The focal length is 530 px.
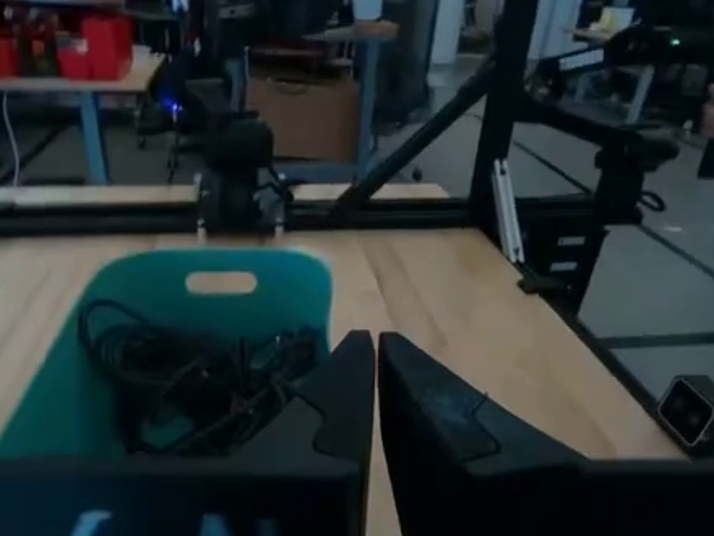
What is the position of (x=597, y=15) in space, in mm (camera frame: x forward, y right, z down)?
(5244, 2365, -2485)

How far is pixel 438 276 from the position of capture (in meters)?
0.69

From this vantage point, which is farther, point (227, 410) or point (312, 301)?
point (312, 301)

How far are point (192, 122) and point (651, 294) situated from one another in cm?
242.3

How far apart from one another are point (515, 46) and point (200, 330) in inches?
21.49

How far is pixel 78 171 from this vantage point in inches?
130.49

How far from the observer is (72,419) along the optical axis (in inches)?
13.07

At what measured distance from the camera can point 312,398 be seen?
0.07m

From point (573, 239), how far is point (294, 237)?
17.89 inches

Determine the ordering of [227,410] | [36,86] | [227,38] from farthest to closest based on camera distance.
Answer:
[36,86], [227,38], [227,410]

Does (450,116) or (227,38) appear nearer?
(227,38)

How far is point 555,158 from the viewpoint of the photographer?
4072mm

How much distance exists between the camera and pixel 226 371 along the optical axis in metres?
0.38

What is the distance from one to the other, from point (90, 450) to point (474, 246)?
57.5 centimetres

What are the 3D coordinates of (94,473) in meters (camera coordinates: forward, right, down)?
(0.033, -0.017, 0.013)

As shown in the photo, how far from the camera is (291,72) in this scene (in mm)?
2473

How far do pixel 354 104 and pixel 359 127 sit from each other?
107 mm

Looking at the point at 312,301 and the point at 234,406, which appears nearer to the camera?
the point at 234,406

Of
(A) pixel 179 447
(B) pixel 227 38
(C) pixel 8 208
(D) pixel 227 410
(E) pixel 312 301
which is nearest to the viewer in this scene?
(A) pixel 179 447

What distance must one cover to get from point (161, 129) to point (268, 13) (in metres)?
3.31

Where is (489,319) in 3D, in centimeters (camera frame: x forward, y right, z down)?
(60.8, 15.0, 5.9)

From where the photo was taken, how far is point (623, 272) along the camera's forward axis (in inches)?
105.31

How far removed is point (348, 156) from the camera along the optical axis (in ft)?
8.34
